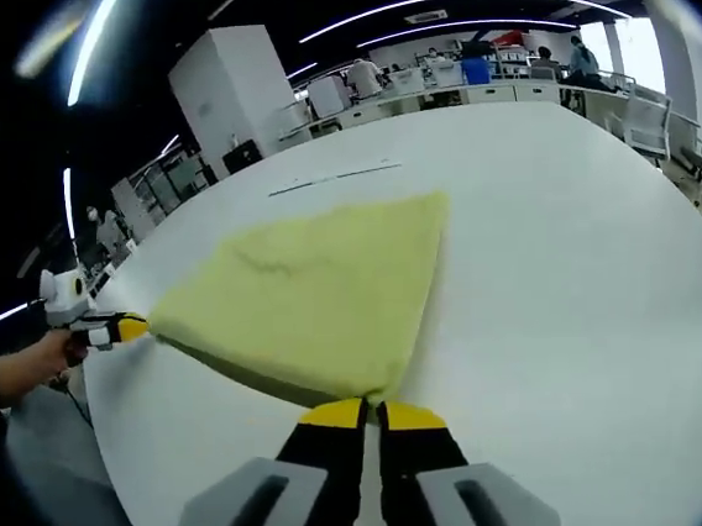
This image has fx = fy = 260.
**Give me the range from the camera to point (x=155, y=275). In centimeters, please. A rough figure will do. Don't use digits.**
Fifty centimetres.

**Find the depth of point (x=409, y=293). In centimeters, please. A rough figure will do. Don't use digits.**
Sixteen centimetres.

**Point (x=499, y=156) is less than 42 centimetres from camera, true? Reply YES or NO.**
YES.

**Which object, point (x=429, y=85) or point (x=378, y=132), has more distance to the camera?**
Point (x=429, y=85).

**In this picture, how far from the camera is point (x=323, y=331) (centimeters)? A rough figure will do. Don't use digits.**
Sixteen centimetres.

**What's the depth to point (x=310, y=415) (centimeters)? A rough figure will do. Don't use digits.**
Nine centimetres.

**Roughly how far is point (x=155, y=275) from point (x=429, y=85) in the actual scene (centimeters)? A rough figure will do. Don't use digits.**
Two hundred forty-three centimetres.

